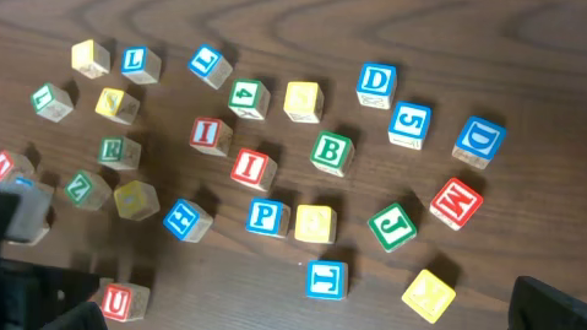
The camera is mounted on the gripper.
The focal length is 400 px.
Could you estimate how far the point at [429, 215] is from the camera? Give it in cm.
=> 34.7
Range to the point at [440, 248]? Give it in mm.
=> 337
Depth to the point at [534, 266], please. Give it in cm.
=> 31.3
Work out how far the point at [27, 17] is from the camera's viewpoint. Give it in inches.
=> 22.4
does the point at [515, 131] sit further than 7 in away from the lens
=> yes
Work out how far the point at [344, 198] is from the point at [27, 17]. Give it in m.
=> 0.528
